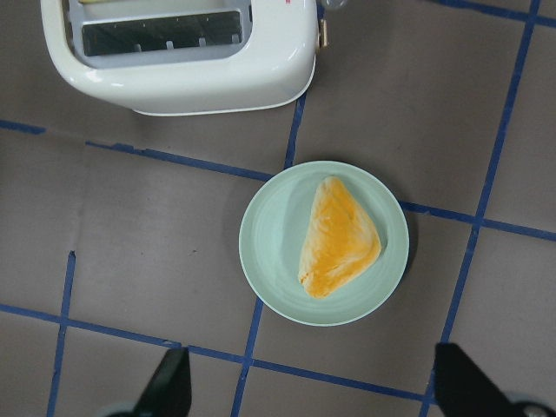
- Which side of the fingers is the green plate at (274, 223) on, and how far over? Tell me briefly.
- My estimate is 1.9 centimetres left.
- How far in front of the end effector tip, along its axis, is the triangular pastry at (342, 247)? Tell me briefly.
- 28.7 centimetres forward.
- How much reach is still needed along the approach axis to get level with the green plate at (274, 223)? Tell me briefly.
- About 33.1 centimetres.
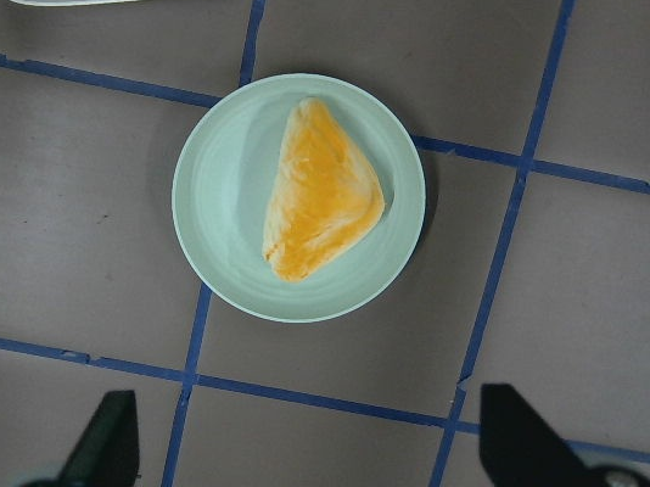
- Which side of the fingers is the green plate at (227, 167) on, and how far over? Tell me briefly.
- My estimate is 4.2 centimetres left.
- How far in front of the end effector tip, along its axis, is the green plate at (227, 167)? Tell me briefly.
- 30.2 centimetres forward.
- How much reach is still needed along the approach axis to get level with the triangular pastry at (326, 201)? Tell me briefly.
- About 26.2 centimetres.
